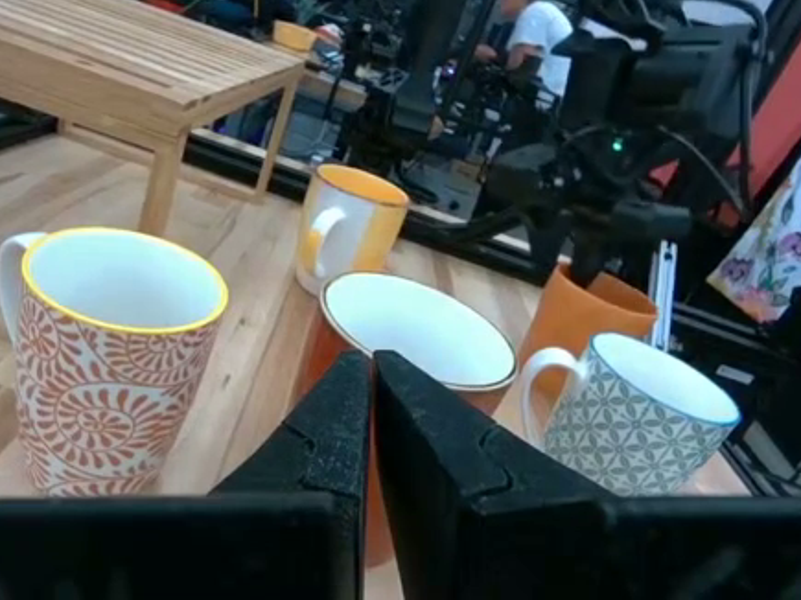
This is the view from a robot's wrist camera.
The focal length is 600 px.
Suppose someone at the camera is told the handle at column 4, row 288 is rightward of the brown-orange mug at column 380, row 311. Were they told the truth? No.
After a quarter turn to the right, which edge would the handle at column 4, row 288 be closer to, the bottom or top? Top.
